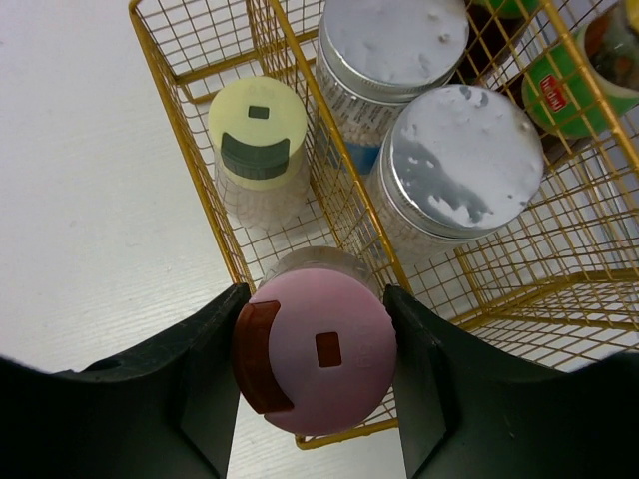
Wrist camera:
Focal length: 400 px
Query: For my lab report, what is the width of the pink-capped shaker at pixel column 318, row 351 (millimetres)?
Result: Probably around 44 mm.
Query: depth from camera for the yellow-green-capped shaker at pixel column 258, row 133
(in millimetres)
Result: Somewhere near 180 mm.
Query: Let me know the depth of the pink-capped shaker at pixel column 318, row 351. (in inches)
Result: It's roughly 4.2 in from the lens.
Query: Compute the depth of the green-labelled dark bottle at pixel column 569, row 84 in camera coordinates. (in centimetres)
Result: It's roughly 14.2 cm from the lens.
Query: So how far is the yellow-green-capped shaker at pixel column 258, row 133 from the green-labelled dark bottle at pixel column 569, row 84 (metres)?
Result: That's roughly 0.125 m.
